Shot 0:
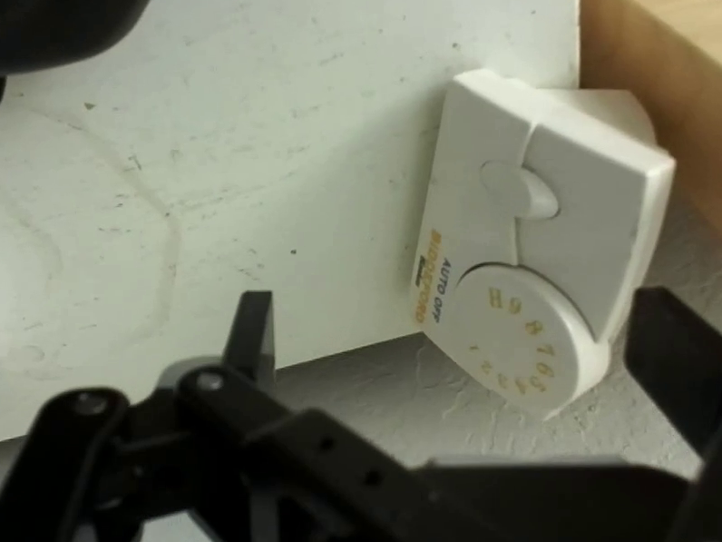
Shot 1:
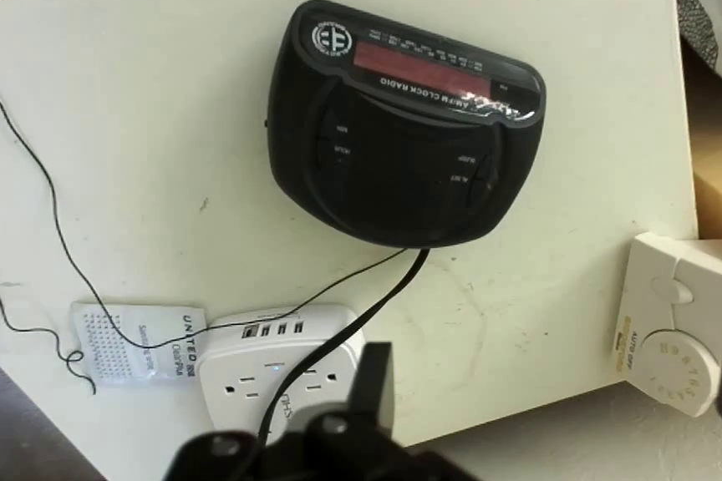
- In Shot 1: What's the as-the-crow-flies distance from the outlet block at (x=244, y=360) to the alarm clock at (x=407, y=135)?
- 0.168 m
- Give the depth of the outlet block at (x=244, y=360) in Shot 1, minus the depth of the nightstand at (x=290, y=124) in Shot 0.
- 0.140 m
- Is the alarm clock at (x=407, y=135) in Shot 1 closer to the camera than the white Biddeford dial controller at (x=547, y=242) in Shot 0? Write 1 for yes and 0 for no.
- 0
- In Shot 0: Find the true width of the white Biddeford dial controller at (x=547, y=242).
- 0.077 m
